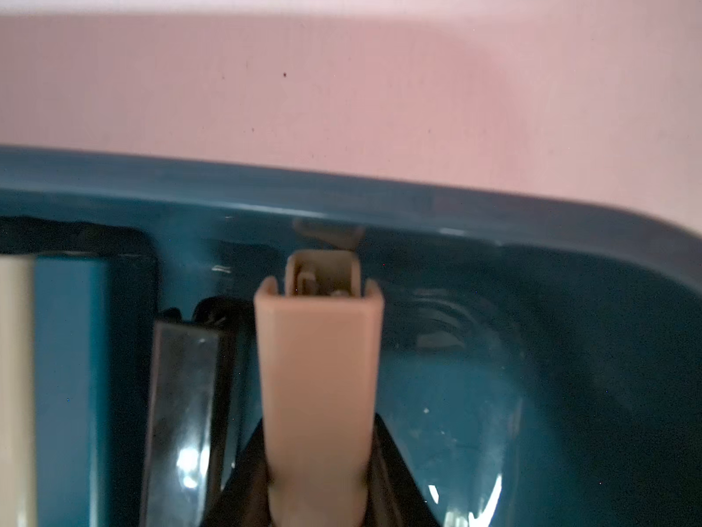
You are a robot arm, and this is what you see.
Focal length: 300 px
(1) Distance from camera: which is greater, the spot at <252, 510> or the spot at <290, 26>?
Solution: The spot at <290, 26>.
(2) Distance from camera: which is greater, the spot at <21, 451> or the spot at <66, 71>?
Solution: The spot at <66, 71>.
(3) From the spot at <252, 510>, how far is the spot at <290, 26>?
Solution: 5.9 inches.
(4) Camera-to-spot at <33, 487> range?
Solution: 3.6 inches.
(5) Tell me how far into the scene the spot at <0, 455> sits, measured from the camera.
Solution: 3.6 inches.
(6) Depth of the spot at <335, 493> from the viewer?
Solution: 2.9 inches.
